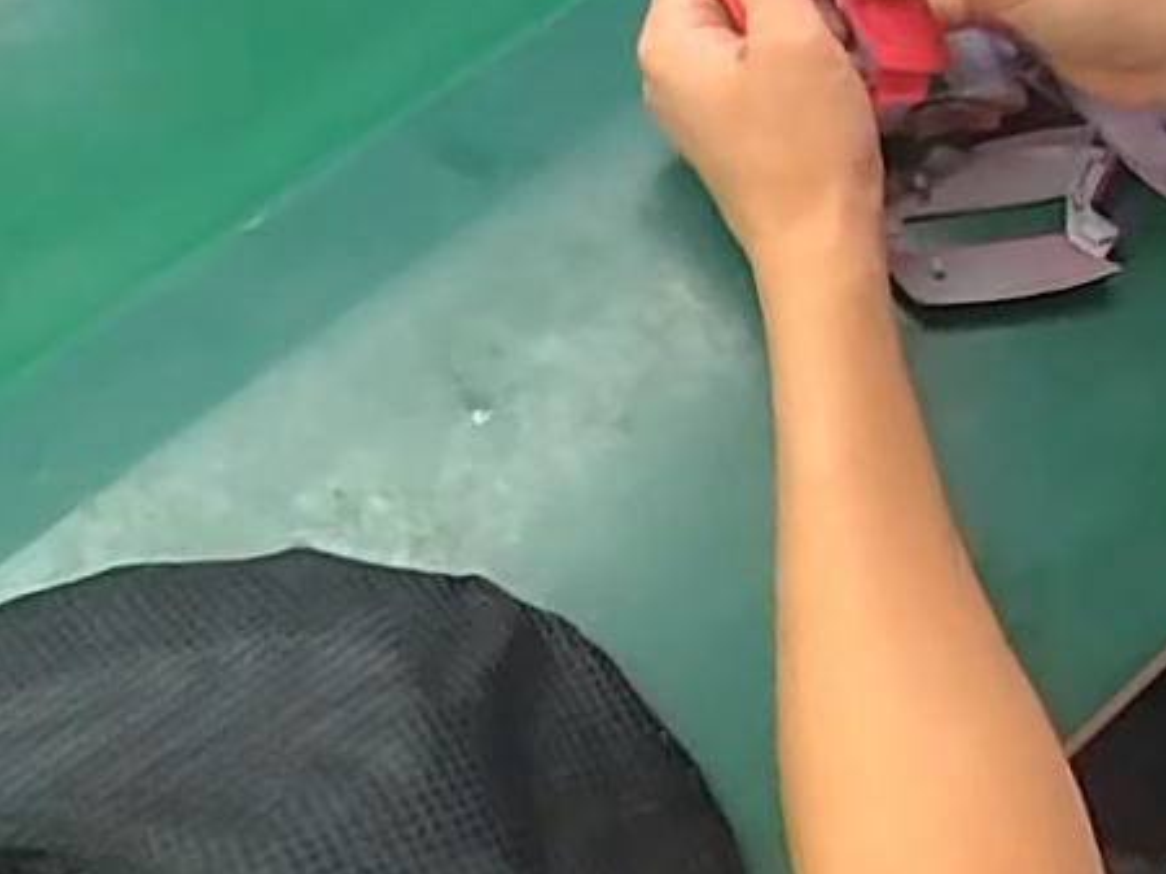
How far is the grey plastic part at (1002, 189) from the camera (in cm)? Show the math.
Edge pixels: (889, 229), (1119, 229)
Real span ≈ 7.7 cm
Span in pixels = 1119 - 889 = 230 px
Focal length ≈ 1500 px
Depth = focal length · real span / span in pixels = 1500 · 7.7 / 230 = 50.2 cm
